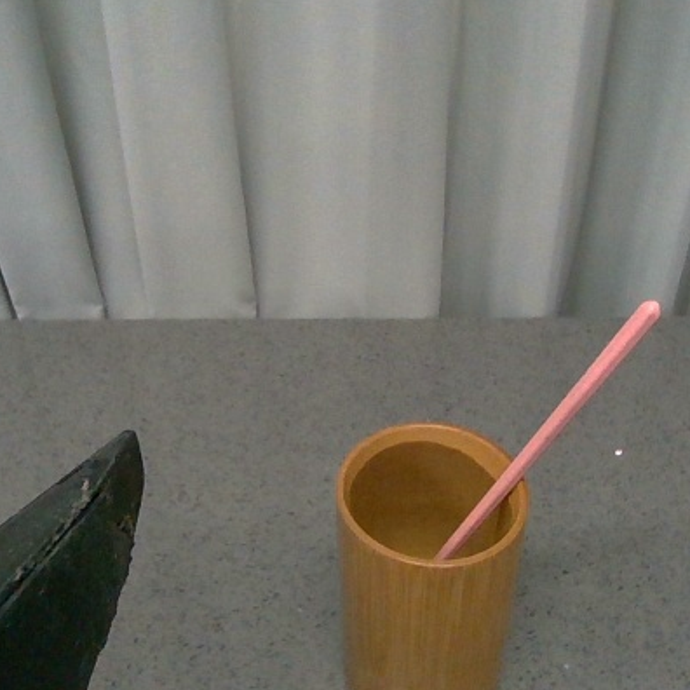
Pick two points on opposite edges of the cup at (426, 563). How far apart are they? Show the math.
Physical size ≈ 7.5 cm
Endpoints: (340, 563), (518, 563)
Apparent size = 518 − 340 = 178 px
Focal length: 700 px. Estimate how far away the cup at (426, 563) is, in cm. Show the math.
Depth = focal length × physical size / apparent size = 700 × 7.5 / 178 = 29.5 cm
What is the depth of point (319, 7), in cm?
51.6
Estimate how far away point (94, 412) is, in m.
0.533
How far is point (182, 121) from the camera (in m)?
0.538
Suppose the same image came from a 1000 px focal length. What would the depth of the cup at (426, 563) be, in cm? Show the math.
Depth = focal length × physical size / apparent size = 1000 × 7.5 / 178 = 42.1 cm
